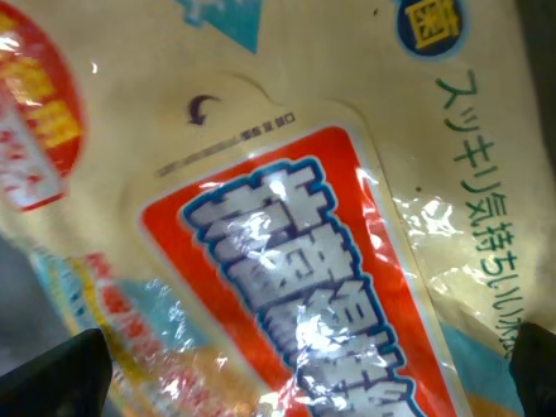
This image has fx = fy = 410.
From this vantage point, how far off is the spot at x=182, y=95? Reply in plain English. Estimated at 8.0 cm.
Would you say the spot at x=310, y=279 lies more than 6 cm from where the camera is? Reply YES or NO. YES.
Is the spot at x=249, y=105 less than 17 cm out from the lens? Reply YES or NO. YES.
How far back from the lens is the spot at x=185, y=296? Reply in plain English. 9.3 cm, roughly.
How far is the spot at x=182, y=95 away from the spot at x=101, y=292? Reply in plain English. Roughly 4.6 cm.
